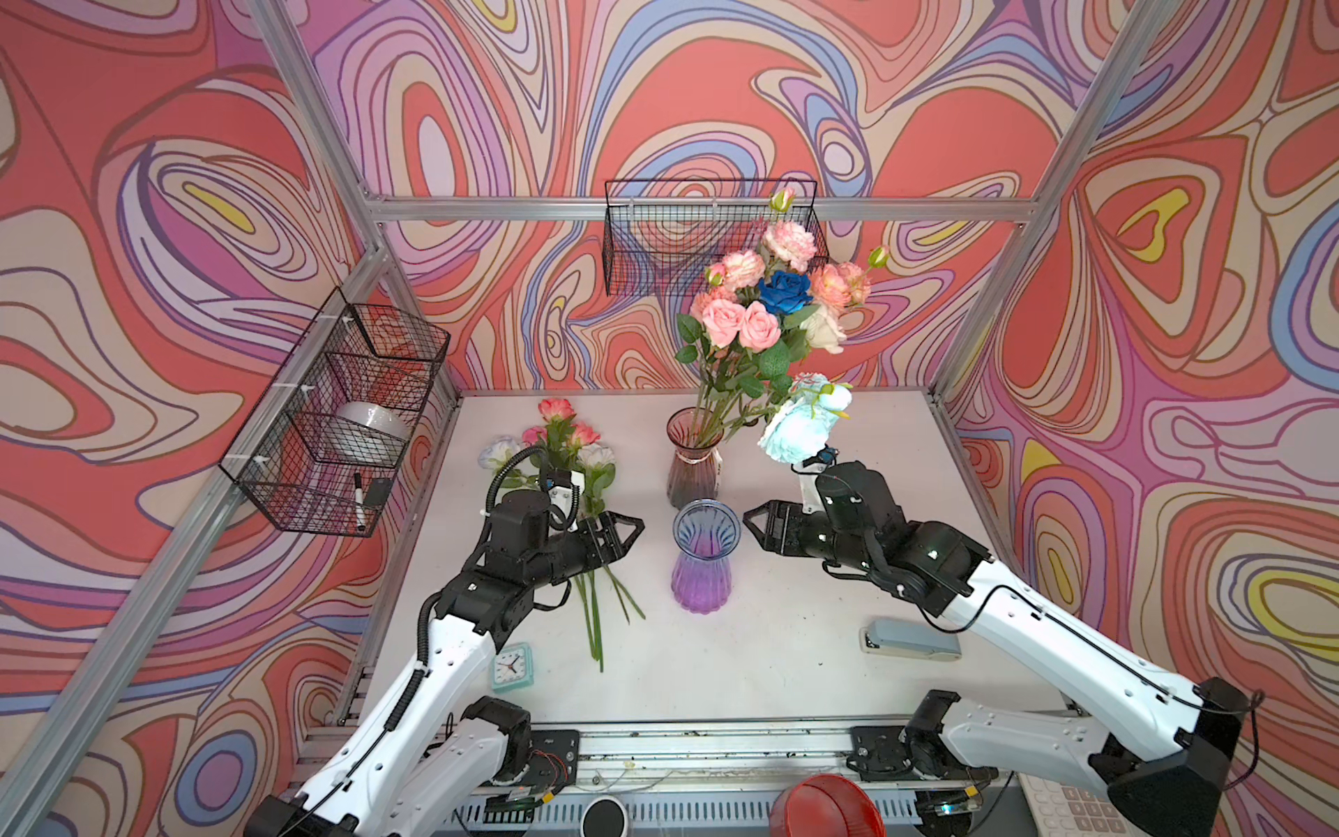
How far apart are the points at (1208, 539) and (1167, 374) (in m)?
0.222
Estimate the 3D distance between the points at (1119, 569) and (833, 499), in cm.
57.0
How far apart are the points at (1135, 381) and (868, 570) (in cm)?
55.1
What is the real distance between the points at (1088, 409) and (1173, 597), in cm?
29.6
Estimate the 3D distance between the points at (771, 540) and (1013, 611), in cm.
26.0
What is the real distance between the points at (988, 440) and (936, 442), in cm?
10.0
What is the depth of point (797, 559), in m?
0.641
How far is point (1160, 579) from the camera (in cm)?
70.5
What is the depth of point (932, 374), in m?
1.271
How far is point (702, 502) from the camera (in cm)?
78.4
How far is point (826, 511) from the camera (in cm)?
56.9
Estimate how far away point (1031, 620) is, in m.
0.457
